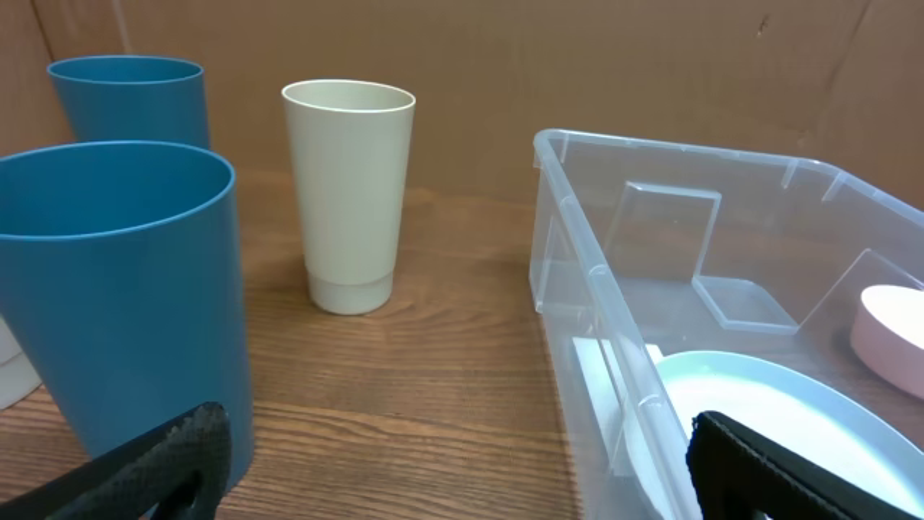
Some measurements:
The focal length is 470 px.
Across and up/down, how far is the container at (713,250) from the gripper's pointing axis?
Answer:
right: 0.243 meters; down: 0.118 meters
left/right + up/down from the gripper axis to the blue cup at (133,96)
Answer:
left: 0.206 meters; up: 0.037 meters
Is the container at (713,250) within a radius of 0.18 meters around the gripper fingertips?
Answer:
nope
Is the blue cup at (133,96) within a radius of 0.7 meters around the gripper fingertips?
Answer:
yep
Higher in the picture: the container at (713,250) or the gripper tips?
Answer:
the container at (713,250)
